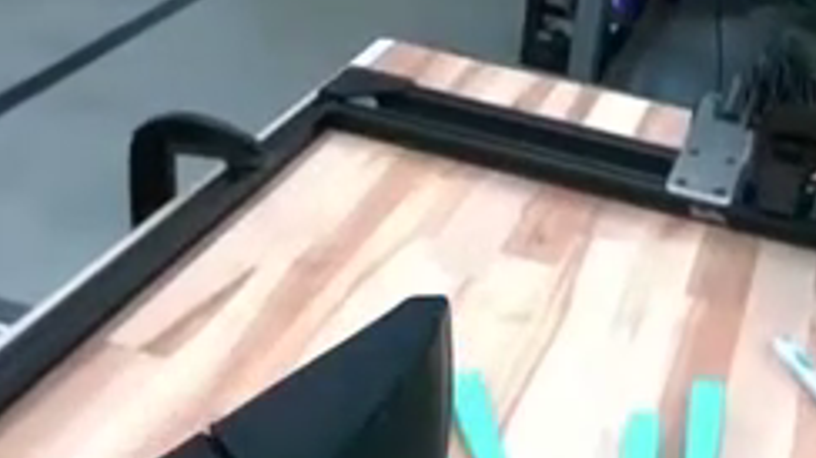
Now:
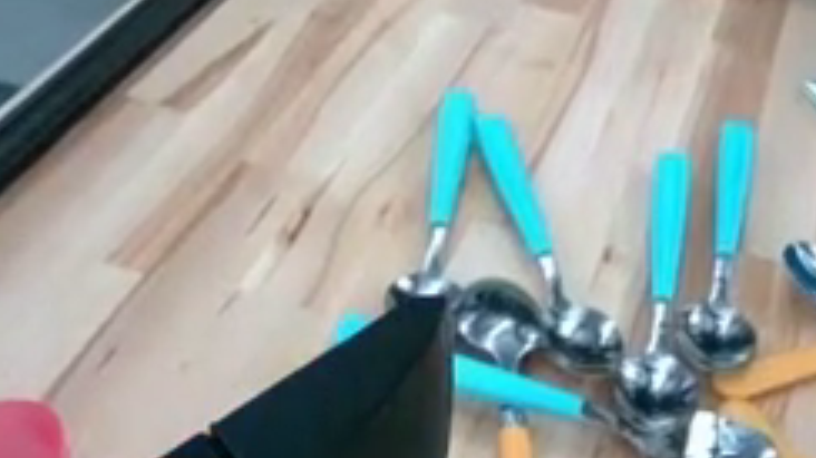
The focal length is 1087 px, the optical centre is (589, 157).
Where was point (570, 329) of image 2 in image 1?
out of view
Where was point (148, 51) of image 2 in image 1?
[134, 295]
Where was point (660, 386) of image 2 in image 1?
out of view
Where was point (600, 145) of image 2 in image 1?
[571, 401]
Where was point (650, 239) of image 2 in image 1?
out of view
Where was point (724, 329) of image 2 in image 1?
out of view
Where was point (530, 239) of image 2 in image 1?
out of view
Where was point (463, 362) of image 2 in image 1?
out of view
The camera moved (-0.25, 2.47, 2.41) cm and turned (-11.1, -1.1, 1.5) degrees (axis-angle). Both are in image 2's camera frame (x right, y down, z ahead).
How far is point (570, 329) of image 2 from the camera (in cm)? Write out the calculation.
In image 1: out of view, so can't triangulate
Depth ≈ 49.8 cm
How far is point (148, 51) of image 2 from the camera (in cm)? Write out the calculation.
In image 1: (134, 295)
Lens distortion: small
Corrected for the turn = (134, 295) rotated by (11.1, 1.1, -1.5) degrees = (162, 95)
Parallax in y = 95 - 51 = 44 px
Pixels from centre = 95 - 157 = -62 px
Depth = (focal length * move down - pixels from centre * move ahead) / parallax = (1087 * 2.47 - (-62) * 2.41) / 44 = (2684.89 - (-149.42)) / 44 = 2834.31 / 44 = 64.4 cm
